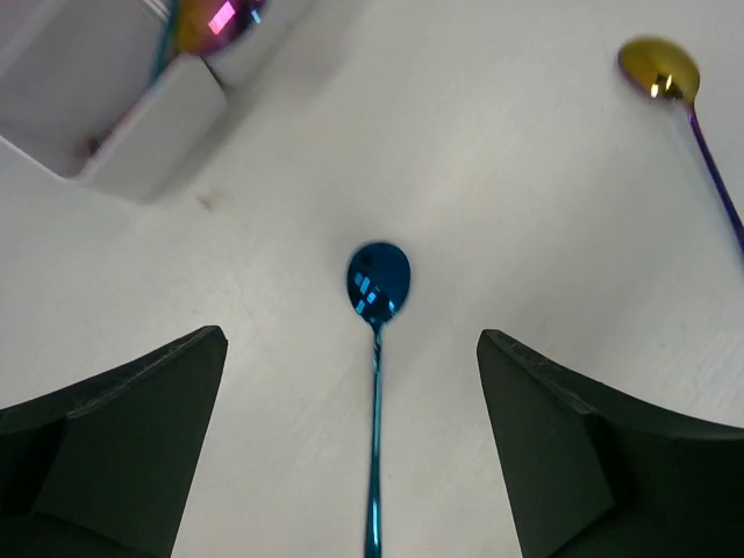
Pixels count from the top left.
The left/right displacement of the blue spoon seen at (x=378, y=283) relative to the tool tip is 1.1 centimetres to the right.
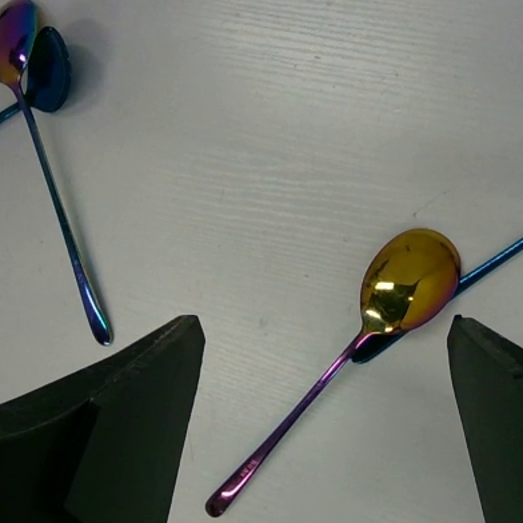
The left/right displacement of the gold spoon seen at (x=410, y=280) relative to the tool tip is 4.0 centimetres to the right.
